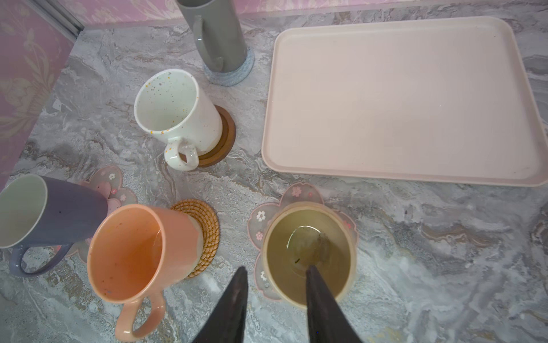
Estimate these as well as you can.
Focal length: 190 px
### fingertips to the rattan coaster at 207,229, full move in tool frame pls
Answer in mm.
Left by 99 millimeters, down by 121 millimeters, forward by 159 millimeters

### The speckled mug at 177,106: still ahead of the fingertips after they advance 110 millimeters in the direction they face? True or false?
True

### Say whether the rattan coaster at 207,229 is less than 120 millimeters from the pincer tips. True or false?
False

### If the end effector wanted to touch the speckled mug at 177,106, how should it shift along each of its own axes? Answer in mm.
Left by 153 millimeters, up by 29 millimeters, forward by 256 millimeters

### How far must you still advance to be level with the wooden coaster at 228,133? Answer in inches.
10.0 inches

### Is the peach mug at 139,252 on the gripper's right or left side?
Left

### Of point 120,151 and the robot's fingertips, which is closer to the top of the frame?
Point 120,151

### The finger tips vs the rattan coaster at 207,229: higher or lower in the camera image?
Lower

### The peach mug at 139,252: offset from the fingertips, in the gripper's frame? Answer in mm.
Left by 184 millimeters, down by 129 millimeters, forward by 126 millimeters

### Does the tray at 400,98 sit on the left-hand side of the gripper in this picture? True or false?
False

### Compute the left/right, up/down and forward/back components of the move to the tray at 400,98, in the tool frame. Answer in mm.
Right by 204 millimeters, up by 41 millimeters, forward by 259 millimeters

